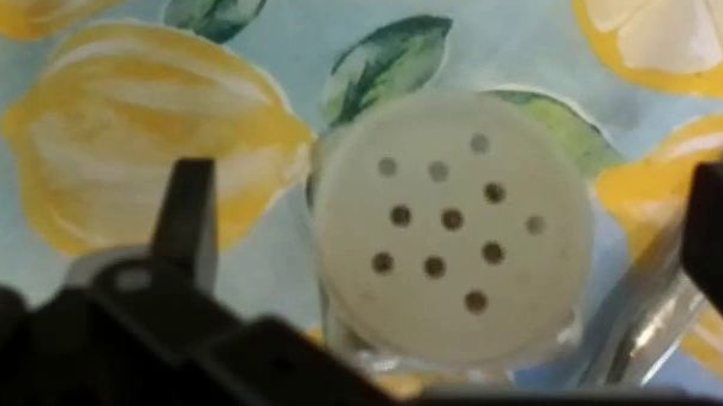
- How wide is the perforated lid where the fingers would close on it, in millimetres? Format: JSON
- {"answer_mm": 38}
